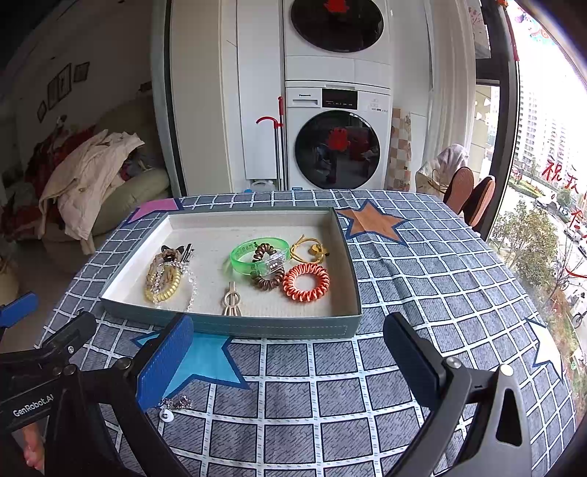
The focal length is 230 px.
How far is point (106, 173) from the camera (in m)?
0.784
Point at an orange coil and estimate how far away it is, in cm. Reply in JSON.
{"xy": [300, 295], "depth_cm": 23.7}
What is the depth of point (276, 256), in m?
0.259
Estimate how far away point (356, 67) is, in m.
0.878
